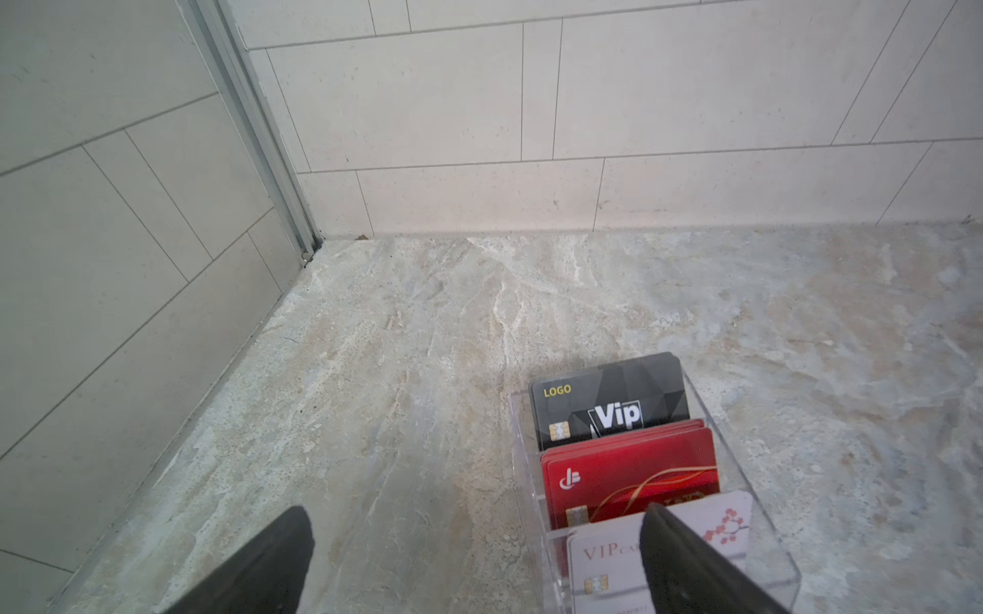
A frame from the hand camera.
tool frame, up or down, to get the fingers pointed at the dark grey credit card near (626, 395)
Down
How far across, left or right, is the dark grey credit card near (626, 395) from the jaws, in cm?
Right by 8.7 centimeters
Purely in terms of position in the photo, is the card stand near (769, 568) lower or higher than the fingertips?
Lower
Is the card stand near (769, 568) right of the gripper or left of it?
Right
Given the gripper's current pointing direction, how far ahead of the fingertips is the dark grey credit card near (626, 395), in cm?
9.2 centimeters
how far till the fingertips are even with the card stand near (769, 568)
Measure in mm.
46 millimeters
